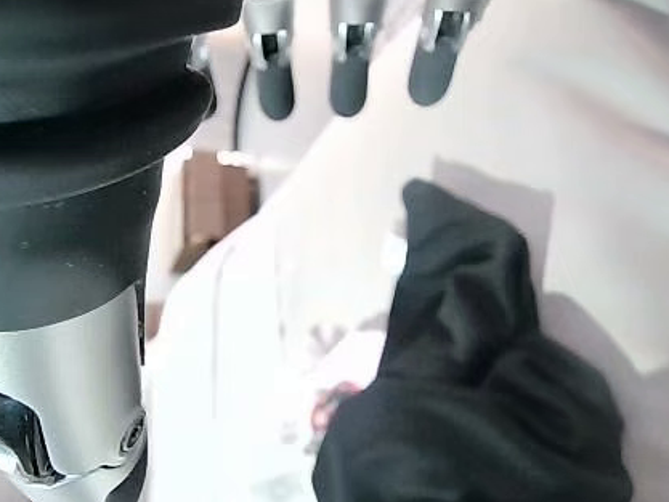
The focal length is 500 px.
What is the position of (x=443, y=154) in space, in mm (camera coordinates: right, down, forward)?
(104, -93, 505)

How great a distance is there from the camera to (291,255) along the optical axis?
0.72 metres

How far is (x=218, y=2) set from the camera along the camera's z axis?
0.06 meters

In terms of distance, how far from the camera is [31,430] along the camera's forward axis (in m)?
0.07

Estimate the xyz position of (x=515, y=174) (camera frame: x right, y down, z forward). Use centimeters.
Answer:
(15.2, -6.6, 45.2)

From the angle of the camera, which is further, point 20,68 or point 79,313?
point 79,313

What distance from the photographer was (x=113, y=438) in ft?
0.26

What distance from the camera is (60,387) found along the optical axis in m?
0.07

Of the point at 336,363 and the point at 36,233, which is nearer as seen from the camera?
the point at 36,233

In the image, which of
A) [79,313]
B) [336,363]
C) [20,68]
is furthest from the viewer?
[336,363]

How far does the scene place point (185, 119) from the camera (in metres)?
0.06

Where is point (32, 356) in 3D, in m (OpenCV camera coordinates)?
(-0.039, 0.014, 0.062)

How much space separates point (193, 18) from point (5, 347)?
4.6 cm

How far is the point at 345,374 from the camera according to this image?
481mm

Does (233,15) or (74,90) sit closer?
(74,90)

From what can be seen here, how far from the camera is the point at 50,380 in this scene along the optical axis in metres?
0.07

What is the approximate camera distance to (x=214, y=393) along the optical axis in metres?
0.95

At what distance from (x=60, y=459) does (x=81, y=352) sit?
1.9 cm

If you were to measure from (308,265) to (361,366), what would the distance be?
0.22m

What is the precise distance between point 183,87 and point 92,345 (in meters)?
0.04

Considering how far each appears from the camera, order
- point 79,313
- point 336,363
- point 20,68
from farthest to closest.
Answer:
point 336,363
point 79,313
point 20,68

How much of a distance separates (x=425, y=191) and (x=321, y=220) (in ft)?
0.65
